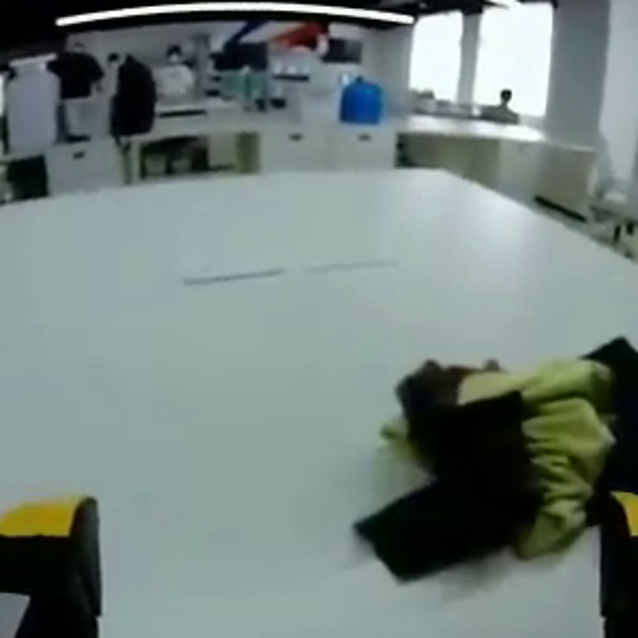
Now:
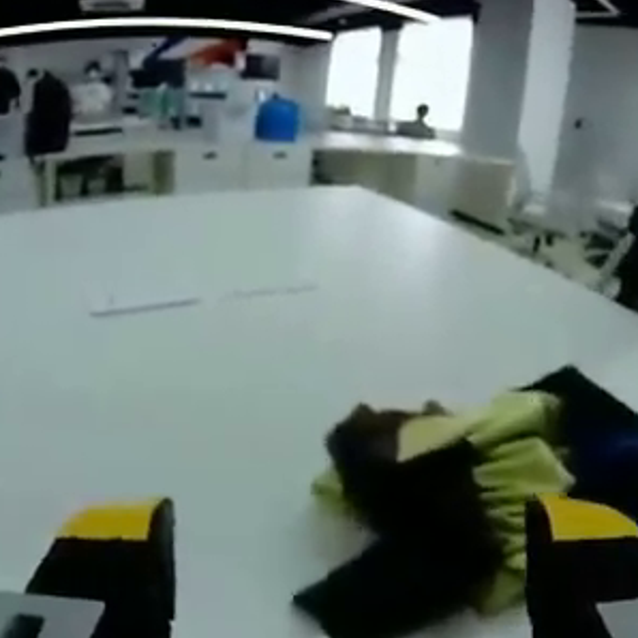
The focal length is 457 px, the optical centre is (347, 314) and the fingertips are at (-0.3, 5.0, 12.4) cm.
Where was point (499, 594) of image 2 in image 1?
[539, 538]
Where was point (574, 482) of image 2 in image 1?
[615, 442]
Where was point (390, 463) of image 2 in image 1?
[450, 407]
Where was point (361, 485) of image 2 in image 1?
[424, 430]
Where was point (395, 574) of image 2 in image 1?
[446, 511]
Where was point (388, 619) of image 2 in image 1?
[435, 551]
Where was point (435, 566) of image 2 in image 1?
[482, 504]
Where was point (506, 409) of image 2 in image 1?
[557, 371]
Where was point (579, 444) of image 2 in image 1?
[624, 411]
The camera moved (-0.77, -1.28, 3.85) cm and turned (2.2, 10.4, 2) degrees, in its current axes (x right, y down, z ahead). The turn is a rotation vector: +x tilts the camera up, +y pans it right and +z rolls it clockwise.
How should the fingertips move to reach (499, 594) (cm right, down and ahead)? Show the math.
Same point in image 1: (539, 538)
Lens distortion: too large to triangulate
Estimated depth ≈ 20.6 cm
Right of the camera ≈ 8.4 cm
Down from the camera ≈ 15.4 cm
From the fingertips = (right, down, depth) - fingertips = (8.4, 15.4, 20.6) - (-0.3, 5.0, 12.4) = (8.7, 10.4, 8.2) cm
Would the fingertips close on that exact spot? no
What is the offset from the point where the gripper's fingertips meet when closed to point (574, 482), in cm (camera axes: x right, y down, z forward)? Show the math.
Same point in image 1: (615, 442)
Lens distortion: too large to triangulate
Estimated depth ≈ 24.7 cm
Right of the camera ≈ 14.3 cm
Down from the camera ≈ 10.6 cm
From the fingertips = (right, down, depth) - fingertips = (14.3, 10.6, 24.7) - (-0.3, 5.0, 12.4) = (14.6, 5.6, 12.3) cm
Would the fingertips close on that exact spot? no
